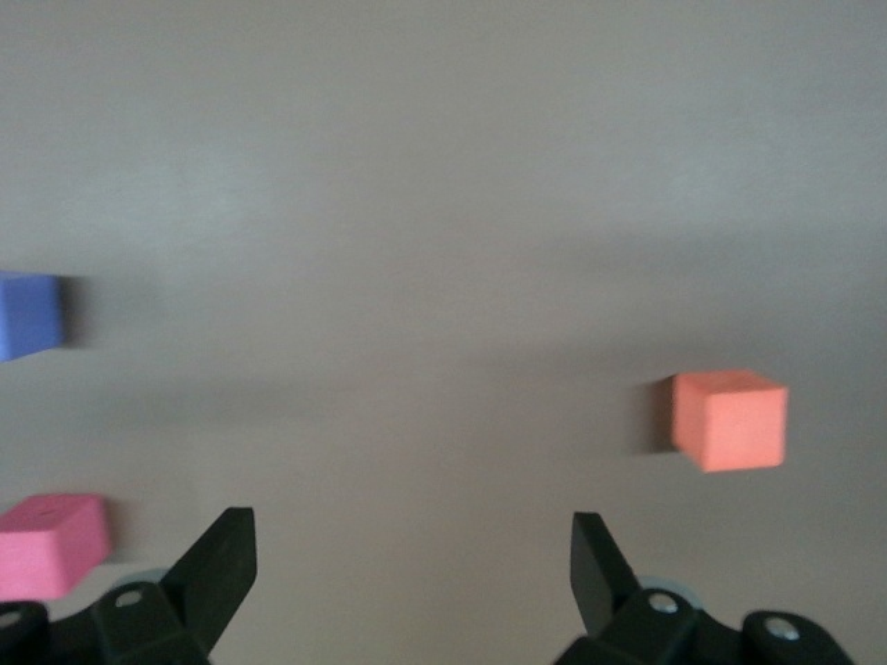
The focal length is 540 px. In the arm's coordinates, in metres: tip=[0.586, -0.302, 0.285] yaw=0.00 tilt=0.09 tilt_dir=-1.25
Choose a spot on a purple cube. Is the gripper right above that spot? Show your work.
Purple cube: pixel (29, 297)
Where the gripper would land: (426, 354)
Offset right in the picture ~ -0.300 m
Offset up in the picture ~ 0.057 m
Picture right, in the arm's axes = (cos(yaw), sin(yaw)) = (cos(0.00), sin(0.00)) = (1.000, 0.000)
Picture up, in the arm's axes = (-sin(yaw), cos(yaw)) = (0.000, 1.000)
Move = offset right * picture right + offset up * picture up = -0.300 * (1.000, 0.000) + 0.057 * (0.000, 1.000) = (-0.300, 0.057) m
New position = tip + move = (0.586, -0.302) + (-0.300, 0.057) = (0.286, -0.245) m
Length of the move = sqrt((-0.300)**2 + 0.057**2) = 0.305 m
Lined up (within 0.02 m)? 0.305 >= 0.02, so no
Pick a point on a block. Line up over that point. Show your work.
Block: pixel (728, 426)
Where the gripper would land: (426, 354)
Offset right in the picture ~ 0.229 m
Offset up in the picture ~ -0.049 m
Picture right, in the arm's axes = (cos(yaw), sin(yaw)) = (cos(0.00), sin(0.00)) = (1.000, 0.000)
Picture up, in the arm's axes = (-sin(yaw), cos(yaw)) = (0.000, 1.000)
Move = offset right * picture right + offset up * picture up = 0.229 * (1.000, 0.000) + (-0.049) * (0.000, 1.000) = (0.229, -0.049) m
New position = tip + move = (0.586, -0.302) + (0.229, -0.049) = (0.815, -0.351) m
Length of the move = sqrt(0.229**2 + (-0.049)**2) = 0.234 m
Lined up before the move (within 0.02 m)? 0.234 >= 0.02, so no
